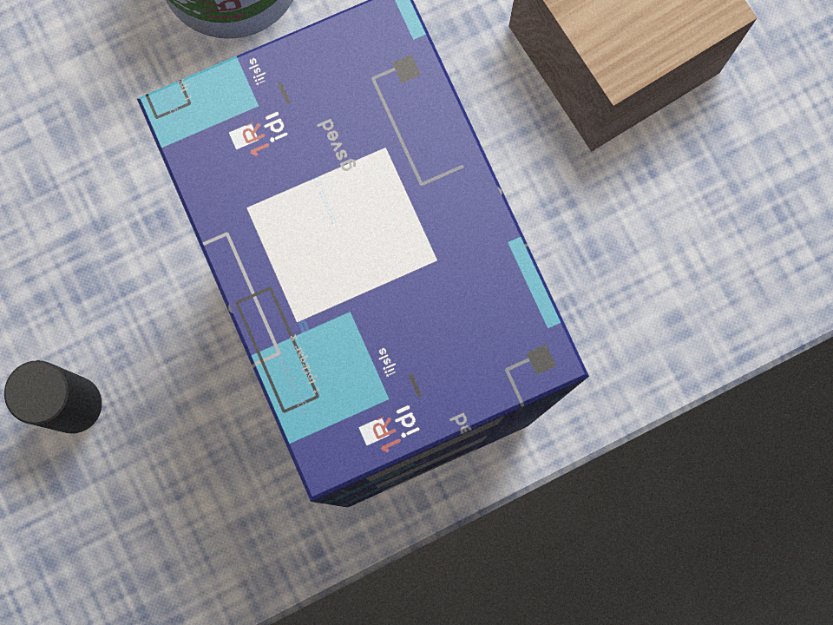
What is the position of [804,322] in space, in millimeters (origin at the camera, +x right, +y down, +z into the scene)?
(126, 3, 443)

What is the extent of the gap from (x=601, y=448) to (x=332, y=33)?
19.3 centimetres

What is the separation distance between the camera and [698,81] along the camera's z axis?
0.446 m

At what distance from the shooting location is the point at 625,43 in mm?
403

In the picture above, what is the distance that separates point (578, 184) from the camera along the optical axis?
1.474 feet

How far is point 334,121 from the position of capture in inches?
11.39

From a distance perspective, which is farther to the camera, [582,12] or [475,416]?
[582,12]

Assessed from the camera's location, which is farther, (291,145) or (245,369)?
(245,369)

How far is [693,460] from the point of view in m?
1.148

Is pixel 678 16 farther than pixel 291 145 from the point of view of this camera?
Yes

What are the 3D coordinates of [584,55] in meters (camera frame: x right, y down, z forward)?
(0.050, -0.076, 0.403)

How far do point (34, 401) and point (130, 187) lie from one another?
8.8 centimetres

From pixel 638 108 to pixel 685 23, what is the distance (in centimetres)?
3.4

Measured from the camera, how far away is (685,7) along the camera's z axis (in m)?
0.405

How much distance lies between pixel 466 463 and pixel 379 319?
0.529ft

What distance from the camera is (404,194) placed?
28.7 centimetres

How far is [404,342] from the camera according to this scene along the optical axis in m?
0.282
